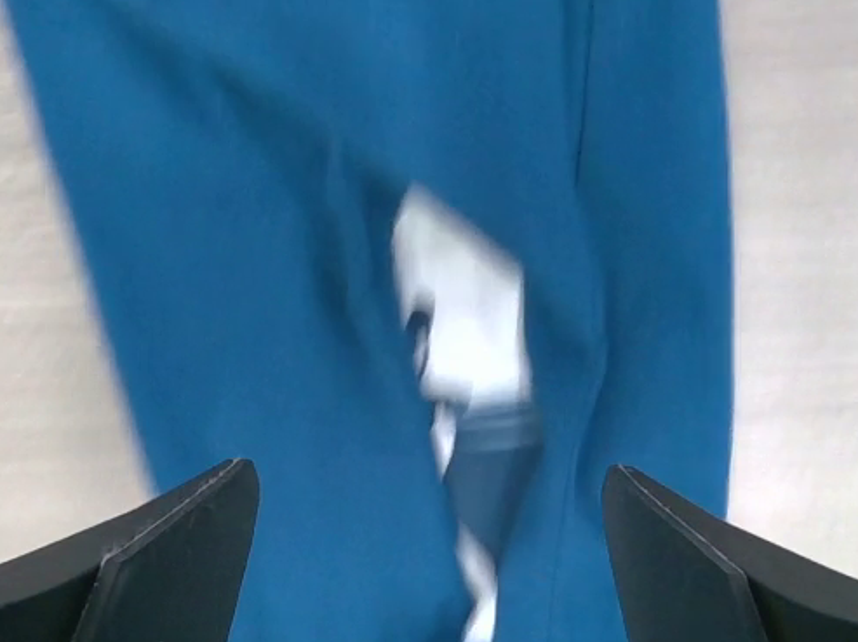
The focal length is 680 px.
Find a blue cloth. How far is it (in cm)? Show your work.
Position in the image: (239, 131)
Opposite edges: (129, 401), (730, 401)
Apparent size = 730 - 129 = 601 px
Actual size ≈ 22.0 cm
Depth = focal length × actual size / apparent size = 680 × 22.0 / 601 = 24.9 cm
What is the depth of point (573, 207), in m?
0.229
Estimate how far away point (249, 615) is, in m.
0.272
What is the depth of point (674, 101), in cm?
22.0
